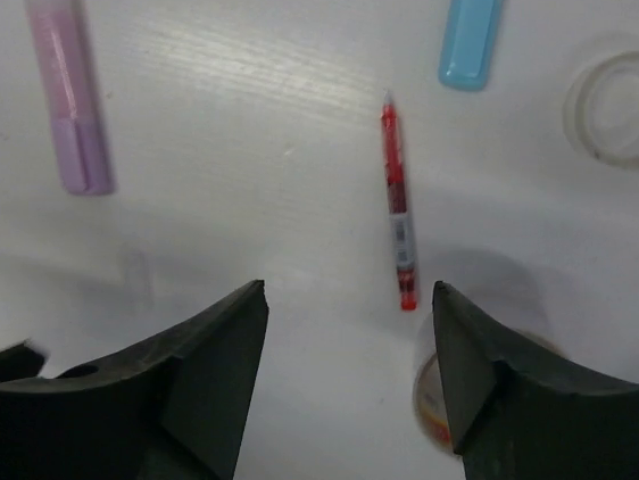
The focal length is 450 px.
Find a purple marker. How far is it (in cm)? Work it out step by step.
Location: (84, 168)
Opposite edges: (44, 88), (88, 79)
Apparent size = √((88 − 44)² + (88 − 79)²) = 45 px
Physical size ≈ 2.3 cm
Depth = focal length × physical size / apparent size = 450 × 2.3 / 45 = 23.0 cm
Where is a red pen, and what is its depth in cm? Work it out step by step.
Location: (399, 215)
Opposite edges: (385, 97), (412, 309)
Apparent size = √((412 − 385)² + (309 − 97)²) = 214 px
Physical size ≈ 11.9 cm
Depth = focal length × physical size / apparent size = 450 × 11.9 / 214 = 25.0 cm
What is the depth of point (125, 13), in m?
0.238
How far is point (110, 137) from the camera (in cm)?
25.7
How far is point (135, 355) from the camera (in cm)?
8.4
